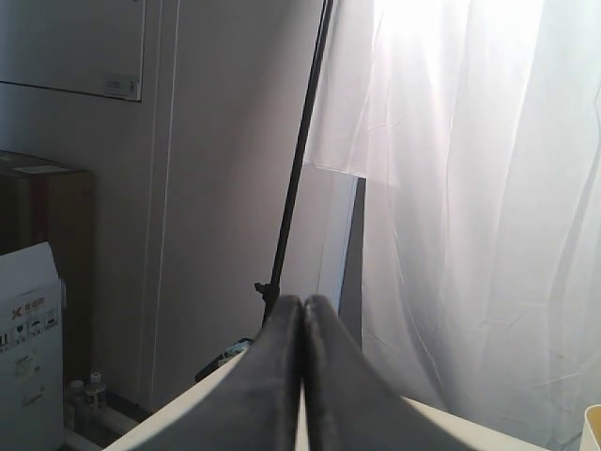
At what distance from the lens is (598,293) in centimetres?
74.3

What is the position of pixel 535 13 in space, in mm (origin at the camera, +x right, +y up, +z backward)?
(374, 302, -739)

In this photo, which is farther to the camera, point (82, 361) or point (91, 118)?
point (82, 361)

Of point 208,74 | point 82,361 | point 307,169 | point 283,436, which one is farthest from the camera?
point 82,361

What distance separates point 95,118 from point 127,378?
0.898 meters

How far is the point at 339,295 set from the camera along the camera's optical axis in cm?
116.5

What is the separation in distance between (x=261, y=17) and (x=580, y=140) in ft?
2.605

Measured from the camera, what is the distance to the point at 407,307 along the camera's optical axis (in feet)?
3.253

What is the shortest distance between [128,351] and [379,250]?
3.485 feet

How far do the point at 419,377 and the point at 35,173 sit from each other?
3.954 feet

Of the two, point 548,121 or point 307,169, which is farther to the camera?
point 307,169

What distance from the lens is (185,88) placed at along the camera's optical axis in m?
1.341

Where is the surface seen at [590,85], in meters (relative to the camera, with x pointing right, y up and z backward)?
(0.446, 0.181, -0.715)

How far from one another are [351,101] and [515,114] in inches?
12.29

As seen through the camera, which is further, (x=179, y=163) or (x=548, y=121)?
(x=179, y=163)

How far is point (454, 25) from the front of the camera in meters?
0.807

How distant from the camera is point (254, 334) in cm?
131.9

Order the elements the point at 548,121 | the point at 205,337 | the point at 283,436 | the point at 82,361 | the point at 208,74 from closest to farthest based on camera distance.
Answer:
the point at 283,436 < the point at 548,121 < the point at 208,74 < the point at 205,337 < the point at 82,361

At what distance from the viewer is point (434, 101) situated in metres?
0.846

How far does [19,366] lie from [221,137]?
83.1cm

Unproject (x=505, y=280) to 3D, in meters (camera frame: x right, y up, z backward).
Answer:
(0.363, -0.133, -0.820)

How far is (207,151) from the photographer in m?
1.331

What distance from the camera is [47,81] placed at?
1.606m
